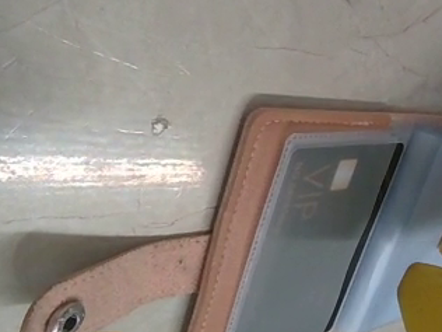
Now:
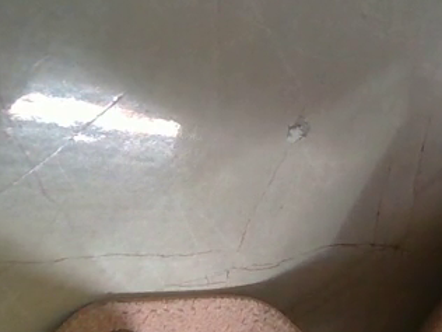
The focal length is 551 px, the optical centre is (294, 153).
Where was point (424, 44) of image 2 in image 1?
[239, 58]
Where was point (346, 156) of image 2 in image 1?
[203, 140]
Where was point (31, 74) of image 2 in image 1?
out of view
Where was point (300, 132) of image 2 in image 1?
[161, 126]
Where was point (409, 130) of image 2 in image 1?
[249, 118]
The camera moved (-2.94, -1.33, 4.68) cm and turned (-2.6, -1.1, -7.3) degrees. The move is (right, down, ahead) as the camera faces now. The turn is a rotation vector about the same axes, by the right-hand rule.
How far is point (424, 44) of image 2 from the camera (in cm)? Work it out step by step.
Same point in image 1: (239, 58)
Lens distortion: small
Corrected for the turn = (239, 58) rotated by (2.6, 1.1, 7.3) degrees = (263, 27)
Shift in x = 263 - 424 = -161 px
Pixels from centre = 263 - 294 = -31 px
Depth = (focal length * move right - pixels from centre * move ahead) / shift = (551 * (-2.94) - (-31) * 4.68) / (-161) = (-1619.94 - (-145.08)) / (-161) = -1474.86 / (-161) = 9.2 cm
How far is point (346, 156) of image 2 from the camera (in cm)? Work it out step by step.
Same point in image 1: (203, 140)
Lens distortion: small
Corrected for the turn = (203, 140) rotated by (2.6, 1.1, 7.3) degrees = (218, 104)
Shift in x = 218 - 346 = -128 px
Pixels from centre = 218 - 294 = -76 px
Depth = (focal length * move right - pixels from centre * move ahead) / shift = (551 * (-2.94) - (-76) * 4.68) / (-128) = (-1619.94 - (-355.68)) / (-128) = -1264.26 / (-128) = 9.9 cm
